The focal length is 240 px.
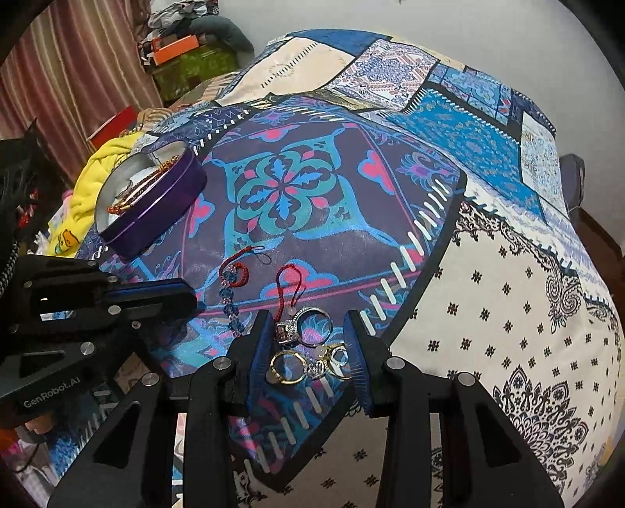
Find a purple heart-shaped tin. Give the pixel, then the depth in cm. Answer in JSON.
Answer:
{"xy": [156, 211], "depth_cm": 14.4}

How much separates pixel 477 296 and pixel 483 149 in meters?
0.320

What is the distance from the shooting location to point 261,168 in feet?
0.542

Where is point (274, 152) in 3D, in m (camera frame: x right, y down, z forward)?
(-0.023, -0.080, 0.170)

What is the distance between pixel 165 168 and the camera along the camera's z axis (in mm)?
166

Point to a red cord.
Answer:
(281,290)

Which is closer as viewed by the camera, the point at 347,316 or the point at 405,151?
the point at 347,316

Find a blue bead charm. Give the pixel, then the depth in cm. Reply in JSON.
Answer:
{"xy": [227, 303], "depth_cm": 13.1}

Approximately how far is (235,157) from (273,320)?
13.3 centimetres

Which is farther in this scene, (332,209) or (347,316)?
(332,209)

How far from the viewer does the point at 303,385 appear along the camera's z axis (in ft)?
0.360

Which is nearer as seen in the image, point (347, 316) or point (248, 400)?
point (248, 400)

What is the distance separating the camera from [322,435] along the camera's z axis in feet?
0.304

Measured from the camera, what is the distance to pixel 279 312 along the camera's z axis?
4.98 inches

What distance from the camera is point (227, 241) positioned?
0.482 feet

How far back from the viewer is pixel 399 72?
369 mm

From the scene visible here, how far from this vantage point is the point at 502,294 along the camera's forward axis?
0.105m

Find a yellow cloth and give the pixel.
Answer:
(98,184)

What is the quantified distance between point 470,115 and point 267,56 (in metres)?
0.450

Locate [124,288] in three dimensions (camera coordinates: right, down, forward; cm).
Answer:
(-9.7, 1.6, 10.3)
